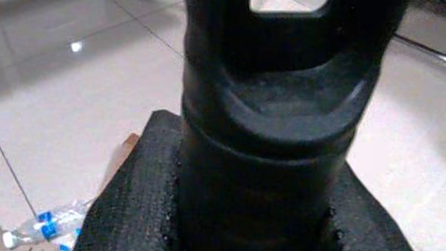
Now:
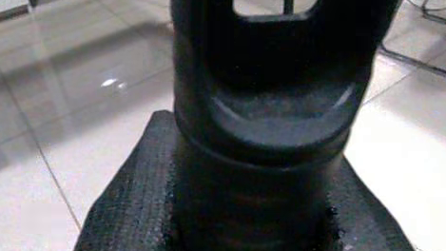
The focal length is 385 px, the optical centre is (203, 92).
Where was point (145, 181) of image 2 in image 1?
on the gripper
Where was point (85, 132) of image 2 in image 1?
[28, 86]
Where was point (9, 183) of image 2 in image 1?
out of view
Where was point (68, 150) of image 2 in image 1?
[9, 104]
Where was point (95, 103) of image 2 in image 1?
[41, 55]
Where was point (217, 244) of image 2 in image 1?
on the gripper
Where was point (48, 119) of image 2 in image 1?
out of view
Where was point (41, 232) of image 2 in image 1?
out of view
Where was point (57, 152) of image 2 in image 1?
out of view
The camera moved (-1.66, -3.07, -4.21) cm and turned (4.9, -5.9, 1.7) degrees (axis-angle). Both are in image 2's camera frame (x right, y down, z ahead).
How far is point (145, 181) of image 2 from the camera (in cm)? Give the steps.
Match in image 1: it moves with the camera, so can't triangulate
Depth by eye ~ 6.5 cm
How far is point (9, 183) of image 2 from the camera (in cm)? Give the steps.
Match in image 1: out of view, so can't triangulate
Depth by eye ~ 97.9 cm
